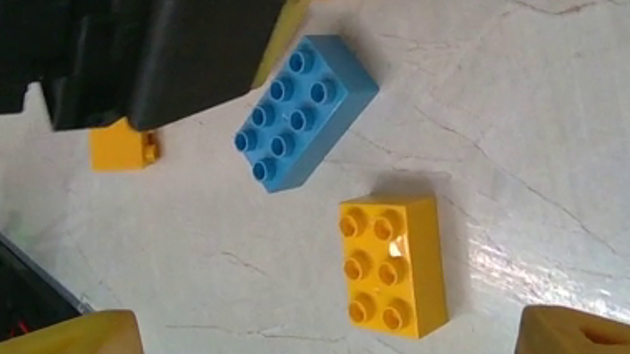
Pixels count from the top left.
* **the yellow brick offset from gripper (L/R):** right 2.5 cm
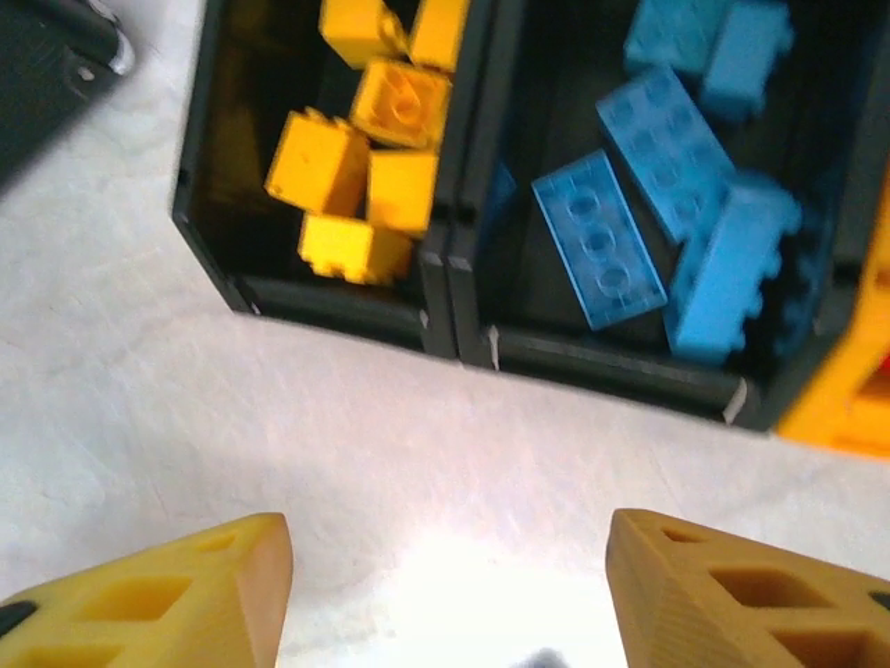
* **the black bin located at [209, 209] offset from gripper (L/R):** left 10.0 cm
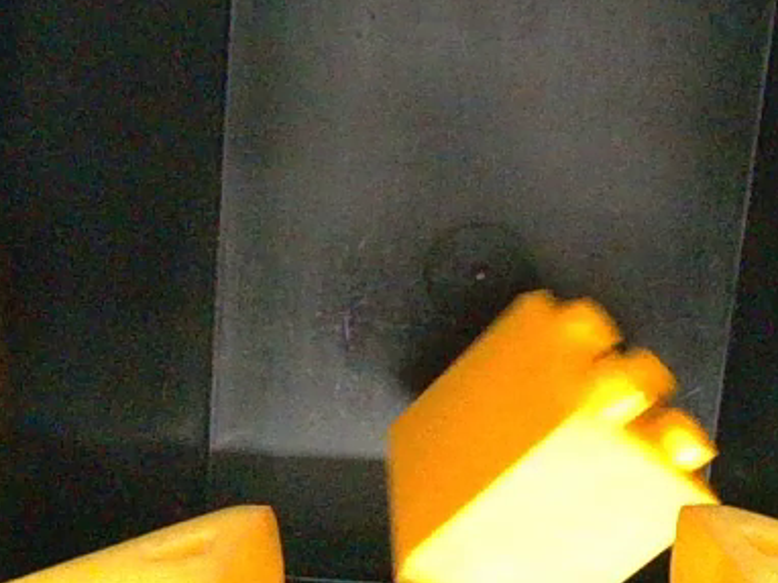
* **the black bin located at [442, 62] offset from gripper (L/R):** left 0.5 cm
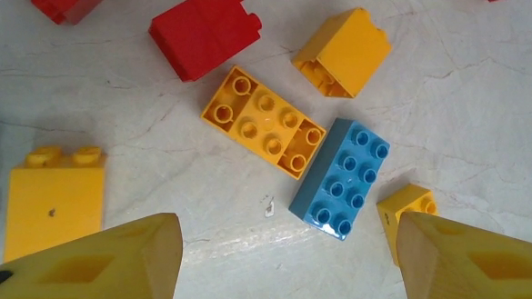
* **the blue brick offset from gripper (L/R):** right 3.1 cm
